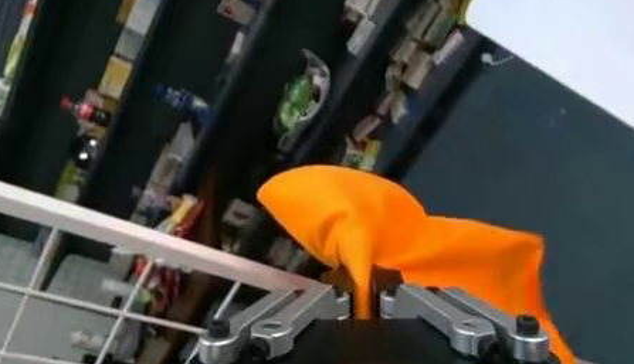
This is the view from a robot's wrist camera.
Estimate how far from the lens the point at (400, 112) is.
191.6 cm
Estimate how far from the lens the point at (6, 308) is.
198.4 cm
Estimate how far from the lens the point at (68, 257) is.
228.1 cm
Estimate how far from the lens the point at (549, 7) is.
46.5 cm
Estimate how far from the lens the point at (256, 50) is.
182.3 cm
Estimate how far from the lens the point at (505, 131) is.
157.3 cm
